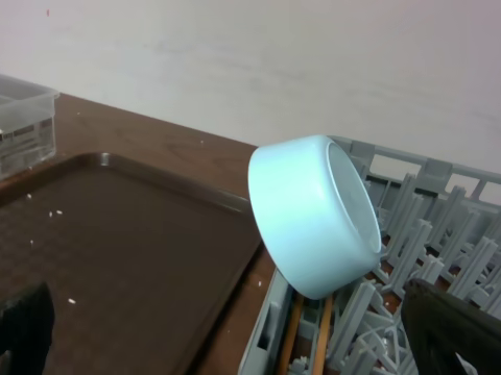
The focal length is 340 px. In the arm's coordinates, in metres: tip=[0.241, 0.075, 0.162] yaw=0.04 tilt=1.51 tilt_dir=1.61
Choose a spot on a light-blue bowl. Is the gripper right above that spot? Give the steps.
Light-blue bowl: pixel (311, 218)
Where the gripper would land: below the picture
Offset right in the picture ≈ 0.049 m
Offset up in the picture ≈ 0.099 m
Picture right, in the arm's axes = (cos(yaw), sin(yaw)) = (cos(0.04), sin(0.04)) = (0.999, 0.040)
Picture up, in the arm's axes = (-sin(yaw), cos(yaw)) = (-0.040, 0.999)
Move = offset right × picture right + offset up × picture up = 0.049 × (0.999, 0.040) + 0.099 × (-0.040, 0.999) = (0.045, 0.101) m
Target = tip + move = (0.241, 0.075) + (0.045, 0.101) = (0.286, 0.176) m
Length of the move = √(0.045² + 0.101²) = 0.111 m
Lined up (within 0.02 m)? 0.111 ≥ 0.02, so no
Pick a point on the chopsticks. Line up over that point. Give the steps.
Chopsticks: pixel (321, 333)
Where the gripper would land: below the picture
Offset right in the picture ≈ 0.082 m
Offset up in the picture ≈ 0.107 m
Picture right, in the arm's axes = (cos(yaw), sin(yaw)) = (cos(0.04), sin(0.04)) = (0.999, 0.040)
Picture up, in the arm's axes = (-sin(yaw), cos(yaw)) = (-0.040, 0.999)
Move = offset right × picture right + offset up × picture up = 0.082 × (0.999, 0.040) + 0.107 × (-0.040, 0.999) = (0.078, 0.110) m
Target = tip + move = (0.241, 0.075) + (0.078, 0.110) = (0.319, 0.185) m
Length of the move = √(0.078² + 0.110²) = 0.135 m
Already lined up (within 0.02 m)? 0.135 ≥ 0.02, so no
